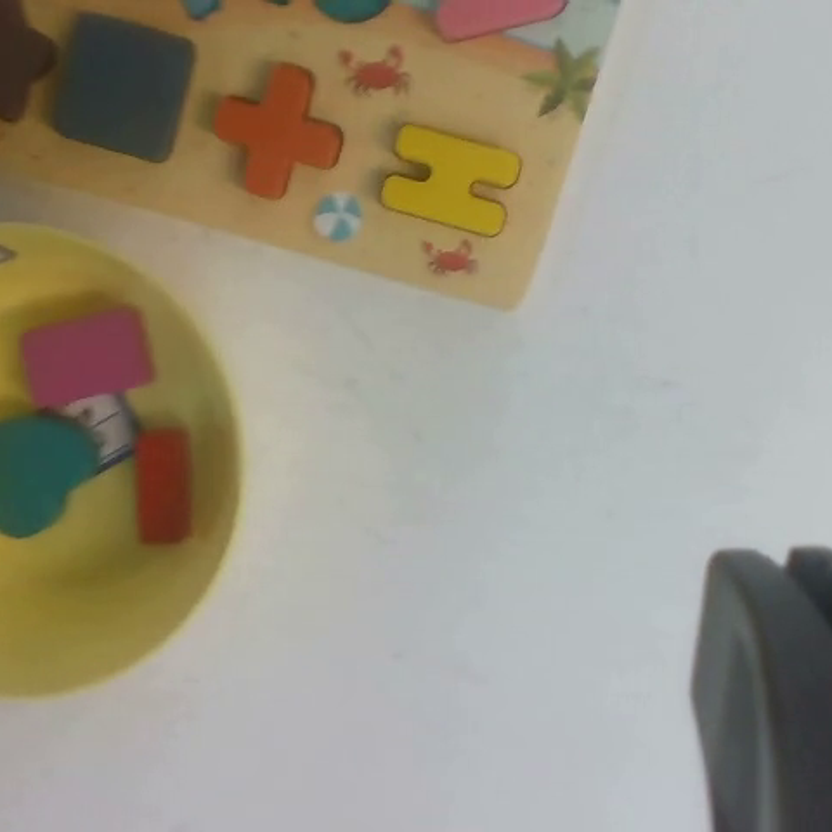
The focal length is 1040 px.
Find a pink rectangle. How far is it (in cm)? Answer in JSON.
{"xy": [97, 354], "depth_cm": 29.7}
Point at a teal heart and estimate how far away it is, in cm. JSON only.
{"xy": [28, 460], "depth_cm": 30.0}
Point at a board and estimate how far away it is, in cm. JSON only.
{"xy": [413, 103], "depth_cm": 28.8}
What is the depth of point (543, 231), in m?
0.29
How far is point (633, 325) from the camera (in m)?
0.29
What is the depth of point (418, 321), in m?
0.30
